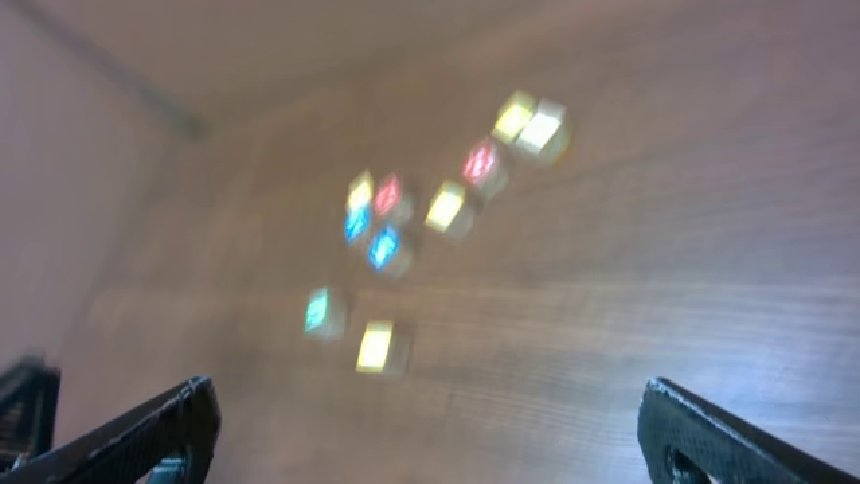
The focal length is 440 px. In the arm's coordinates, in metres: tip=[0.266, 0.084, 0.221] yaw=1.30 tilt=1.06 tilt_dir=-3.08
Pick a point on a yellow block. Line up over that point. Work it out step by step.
Yellow block: at (378, 334)
Spot straight below the gripper: (620, 466)
Offset right in the image ≈ -0.174 m
Offset up in the image ≈ 0.105 m
Image right, in the arm's axes = (cos(yaw), sin(yaw)) = (cos(1.30), sin(1.30)) = (0.267, 0.964)
Image up, in the arm's axes = (-sin(yaw), cos(yaw)) = (-0.964, 0.267)
Move = offset right × image right + offset up × image up = -0.174 × (0.267, 0.964) + 0.105 × (-0.964, 0.267) = (-0.148, -0.140) m
New position = tip + move = (0.266, 0.084) + (-0.148, -0.140) = (0.118, -0.056) m
Distance to move = √((-0.148)² + (-0.140)²) = 0.204 m
Lined up already (within 0.02 m)? 0.204 ≥ 0.02, so no
